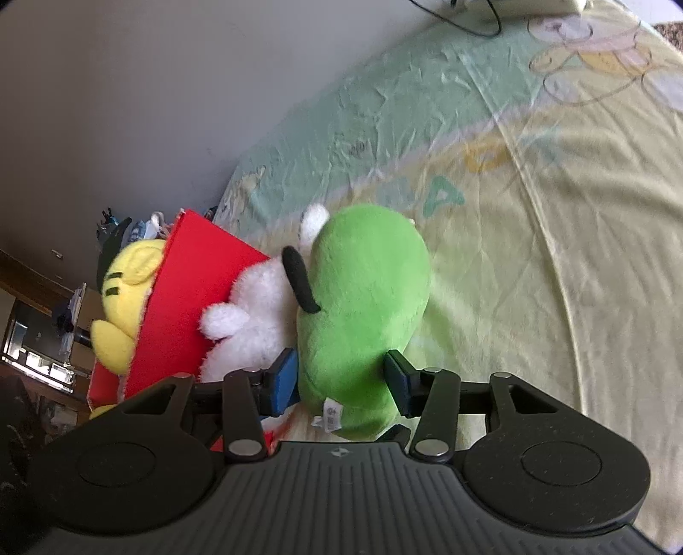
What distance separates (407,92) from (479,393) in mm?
350

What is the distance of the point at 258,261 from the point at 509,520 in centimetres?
25.9

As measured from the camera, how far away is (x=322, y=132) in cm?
42.9

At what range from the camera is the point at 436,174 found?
238 mm

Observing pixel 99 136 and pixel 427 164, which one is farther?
pixel 99 136

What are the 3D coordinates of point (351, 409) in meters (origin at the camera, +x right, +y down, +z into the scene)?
(0.004, 0.056, 0.128)

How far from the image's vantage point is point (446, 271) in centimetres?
19.6

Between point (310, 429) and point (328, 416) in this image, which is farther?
point (310, 429)

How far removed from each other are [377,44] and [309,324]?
49.4cm

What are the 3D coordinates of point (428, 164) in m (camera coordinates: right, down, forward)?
(0.073, -0.094, 0.249)

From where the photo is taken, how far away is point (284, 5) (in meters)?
0.36

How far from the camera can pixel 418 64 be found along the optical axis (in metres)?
0.34

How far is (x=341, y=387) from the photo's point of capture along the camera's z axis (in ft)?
0.42

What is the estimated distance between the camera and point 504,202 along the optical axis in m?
0.18

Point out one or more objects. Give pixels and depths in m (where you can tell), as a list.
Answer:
- green plush toy [363, 308]: 0.125 m
- yellow plush [128, 295]: 0.185 m
- red box [188, 308]: 0.210 m
- white plush toy [252, 316]: 0.194 m
- bed sheet [534, 256]: 0.157 m
- cluttered shelf [68, 324]

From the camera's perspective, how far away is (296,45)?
42.8 cm

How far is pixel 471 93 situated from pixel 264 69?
1.306 ft

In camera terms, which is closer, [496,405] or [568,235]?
[496,405]
